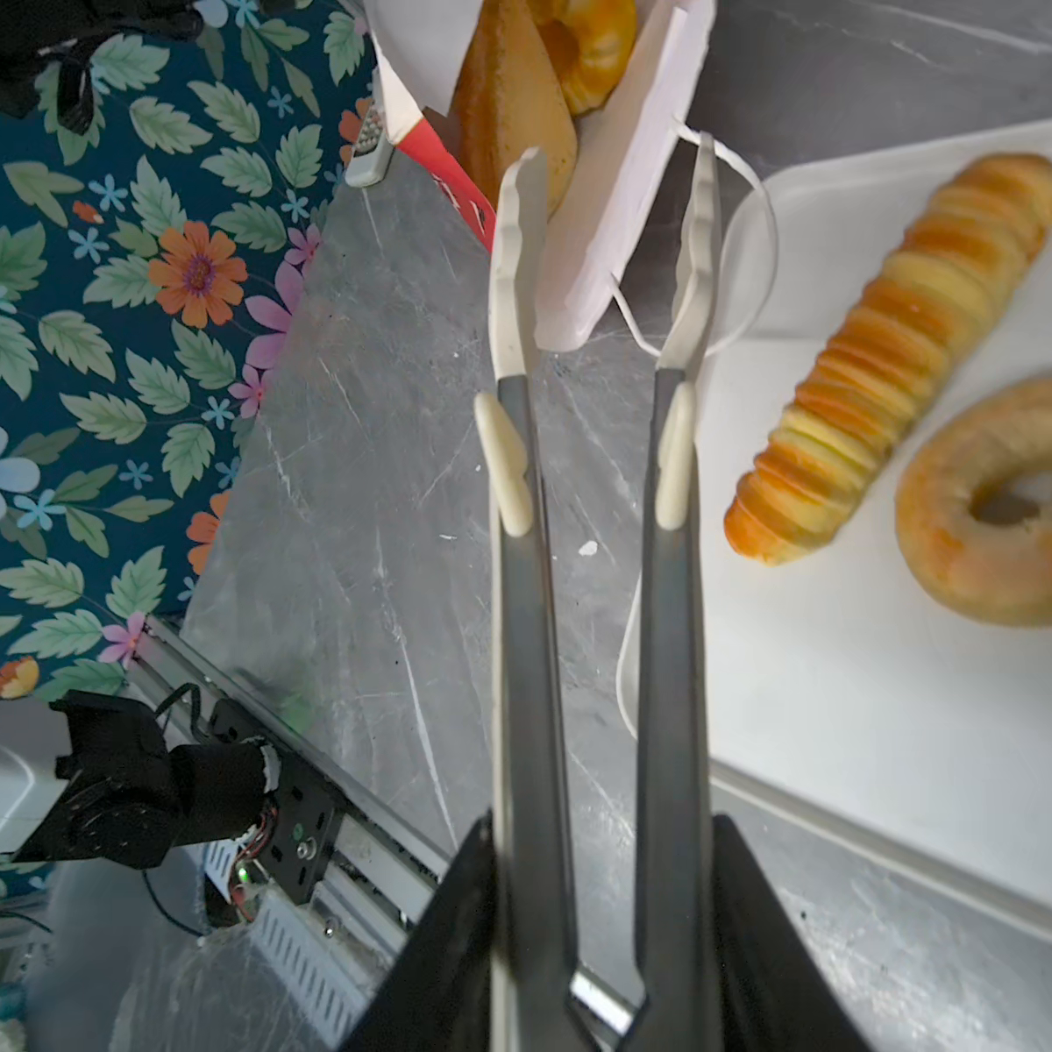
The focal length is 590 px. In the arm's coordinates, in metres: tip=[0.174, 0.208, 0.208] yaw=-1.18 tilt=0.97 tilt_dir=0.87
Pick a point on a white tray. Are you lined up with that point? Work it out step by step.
White tray: pixel (949, 774)
Going straight down, the gripper lands at: (593, 845)
Offset right in the picture ≈ 0.033 m
Offset up in the picture ≈ 0.002 m
Picture right, in the arm's axes = (cos(yaw), sin(yaw)) = (cos(-1.18), sin(-1.18)) = (0.381, -0.925)
Picture up, in the arm's axes = (-sin(yaw), cos(yaw)) = (0.925, 0.381)
Move = offset right · picture right + offset up · picture up = 0.033 · (0.381, -0.925) + 0.002 · (0.925, 0.381) = (0.014, -0.030) m
New position = tip + move = (0.174, 0.208) + (0.014, -0.030) = (0.188, 0.178) m
Length of the move = √(0.014² + (-0.030)²) = 0.033 m
Lined up (within 0.02 m)? 0.033 ≥ 0.02, so no
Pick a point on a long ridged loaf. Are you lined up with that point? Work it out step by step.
Long ridged loaf: pixel (904, 365)
Going straight down, the gripper lands at: (593, 845)
Offset right in the picture ≈ 0.048 m
Offset up in the picture ≈ 0.156 m
Picture right, in the arm's axes = (cos(yaw), sin(yaw)) = (cos(-1.18), sin(-1.18)) = (0.381, -0.925)
Picture up, in the arm's axes = (-sin(yaw), cos(yaw)) = (0.925, 0.381)
Move = offset right · picture right + offset up · picture up = 0.048 · (0.381, -0.925) + 0.156 · (0.925, 0.381) = (0.163, 0.015) m
New position = tip + move = (0.174, 0.208) + (0.163, 0.015) = (0.337, 0.223) m
Length of the move = √(0.163² + 0.015²) = 0.164 m
Lined up (within 0.02 m)? 0.164 ≥ 0.02, so no
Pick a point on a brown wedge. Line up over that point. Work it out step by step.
Brown wedge: pixel (511, 99)
Going straight down, the gripper lands at: (593, 845)
Offset right in the picture ≈ -0.131 m
Offset up in the picture ≈ 0.370 m
Picture right, in the arm's axes = (cos(yaw), sin(yaw)) = (cos(-1.18), sin(-1.18)) = (0.381, -0.925)
Picture up, in the arm's axes = (-sin(yaw), cos(yaw)) = (0.925, 0.381)
Move = offset right · picture right + offset up · picture up = -0.131 · (0.381, -0.925) + 0.370 · (0.925, 0.381) = (0.292, 0.262) m
New position = tip + move = (0.174, 0.208) + (0.292, 0.262) = (0.466, 0.470) m
Length of the move = √(0.292² + 0.262²) = 0.392 m
Lined up already (within 0.02 m)? 0.392 ≥ 0.02, so no
